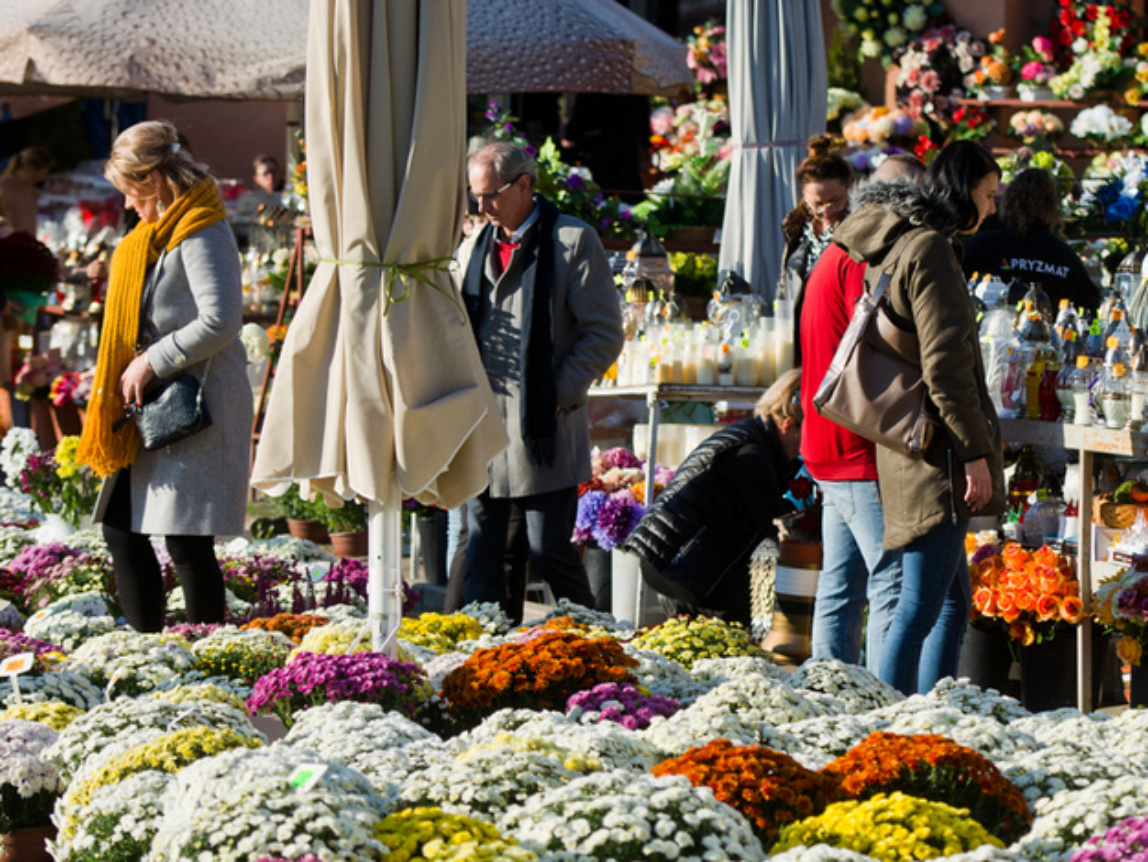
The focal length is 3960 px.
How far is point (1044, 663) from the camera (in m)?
13.461
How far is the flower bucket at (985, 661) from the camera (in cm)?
1362.5
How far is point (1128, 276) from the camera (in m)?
16.672
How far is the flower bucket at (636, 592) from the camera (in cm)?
1577.3
